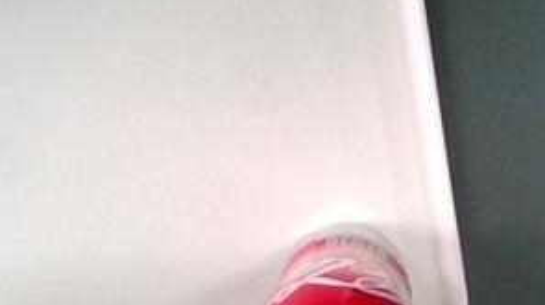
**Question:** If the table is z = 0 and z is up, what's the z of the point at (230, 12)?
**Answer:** 0 mm

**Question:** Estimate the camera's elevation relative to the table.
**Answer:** 300 mm

